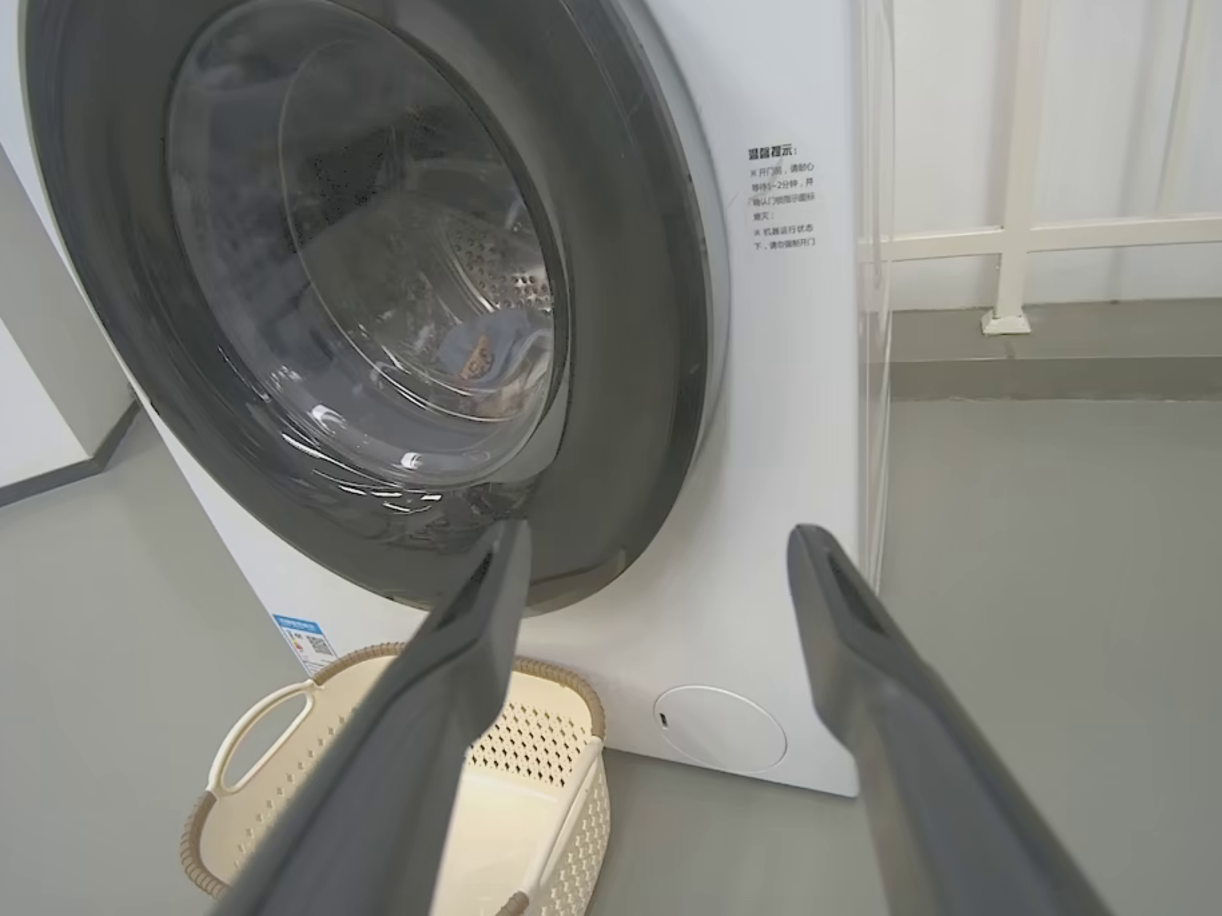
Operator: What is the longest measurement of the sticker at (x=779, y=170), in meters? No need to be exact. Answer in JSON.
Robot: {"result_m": 0.05}
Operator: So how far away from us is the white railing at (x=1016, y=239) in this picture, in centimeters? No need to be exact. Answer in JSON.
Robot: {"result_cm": 95}
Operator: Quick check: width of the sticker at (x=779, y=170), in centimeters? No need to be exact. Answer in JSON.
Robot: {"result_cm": 3}
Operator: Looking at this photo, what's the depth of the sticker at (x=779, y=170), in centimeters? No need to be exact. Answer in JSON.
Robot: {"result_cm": 29}
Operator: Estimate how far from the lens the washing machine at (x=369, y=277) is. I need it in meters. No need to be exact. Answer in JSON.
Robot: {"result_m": 0.51}
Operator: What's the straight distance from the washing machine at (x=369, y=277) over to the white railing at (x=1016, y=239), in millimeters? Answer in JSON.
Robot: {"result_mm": 899}
